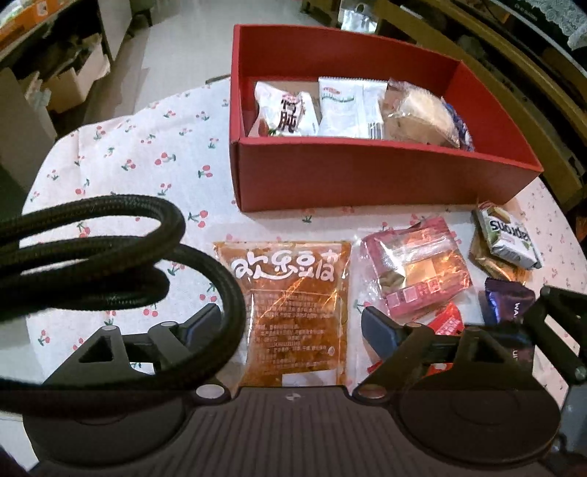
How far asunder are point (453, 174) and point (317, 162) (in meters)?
0.106

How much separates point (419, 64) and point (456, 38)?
333 mm

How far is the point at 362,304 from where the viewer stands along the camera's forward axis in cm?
17.0

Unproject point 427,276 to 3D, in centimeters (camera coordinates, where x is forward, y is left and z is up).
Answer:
(16.0, -8.6, -1.9)

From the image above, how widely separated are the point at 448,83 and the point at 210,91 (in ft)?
0.975

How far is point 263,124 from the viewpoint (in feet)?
0.668

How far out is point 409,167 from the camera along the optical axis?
6.29 inches

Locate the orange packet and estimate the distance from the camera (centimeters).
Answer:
(294, 308), 13.3 centimeters

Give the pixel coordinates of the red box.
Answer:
[366, 176]

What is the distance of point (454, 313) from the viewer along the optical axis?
0.159 m

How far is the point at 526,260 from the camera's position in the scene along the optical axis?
0.174 m

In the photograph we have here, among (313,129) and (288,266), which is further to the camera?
(313,129)

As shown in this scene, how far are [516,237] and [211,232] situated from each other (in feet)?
0.823

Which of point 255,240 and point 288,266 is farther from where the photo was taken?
point 255,240

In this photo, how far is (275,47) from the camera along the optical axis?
22.4cm

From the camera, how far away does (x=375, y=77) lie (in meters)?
0.268

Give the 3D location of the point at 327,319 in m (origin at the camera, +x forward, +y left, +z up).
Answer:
(0.136, -0.018, -0.037)

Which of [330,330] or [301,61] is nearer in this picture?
[330,330]

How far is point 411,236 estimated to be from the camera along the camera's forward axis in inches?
6.68
